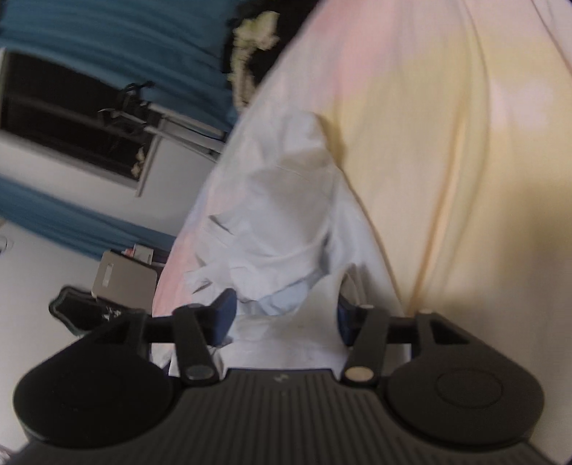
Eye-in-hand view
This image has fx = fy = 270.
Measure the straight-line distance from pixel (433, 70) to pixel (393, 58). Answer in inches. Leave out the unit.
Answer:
2.4
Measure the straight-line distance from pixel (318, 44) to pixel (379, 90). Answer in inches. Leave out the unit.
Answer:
8.1
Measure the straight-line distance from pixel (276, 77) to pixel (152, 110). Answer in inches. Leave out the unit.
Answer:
37.7
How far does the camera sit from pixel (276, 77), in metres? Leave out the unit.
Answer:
0.459
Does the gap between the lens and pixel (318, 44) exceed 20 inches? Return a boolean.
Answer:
false
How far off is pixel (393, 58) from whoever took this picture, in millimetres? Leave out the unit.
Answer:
210
